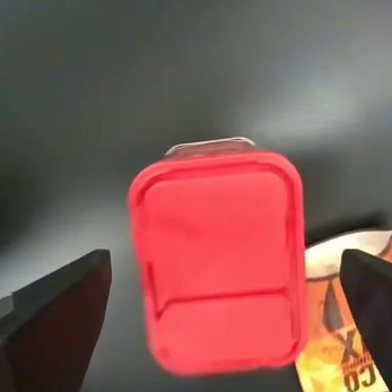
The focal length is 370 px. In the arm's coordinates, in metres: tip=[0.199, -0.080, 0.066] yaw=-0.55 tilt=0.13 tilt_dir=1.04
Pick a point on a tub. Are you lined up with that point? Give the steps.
Tub: at (216, 259)
Going straight down, the gripper lands at: (227, 264)
Error right in the image ~ -0.003 m
Error up in the image ~ 0.004 m
Image right, in the arm's axes = (cos(yaw), sin(yaw)) = (cos(-0.55), sin(-0.55)) = (0.853, -0.523)
Image up, in the arm's axes = (-sin(yaw), cos(yaw)) = (0.523, 0.853)
Move = error right * image right + error up * image up = -0.003 * (0.853, -0.523) + 0.004 * (0.523, 0.853) = (0.000, 0.005) m
Goal = tip + move = (0.199, -0.080) + (0.000, 0.005) = (0.199, -0.075) m
Distance to move = sqrt(0.000**2 + 0.005**2) = 0.005 m
Lined up (within 0.02 m)? 0.005 < 0.02, so yes
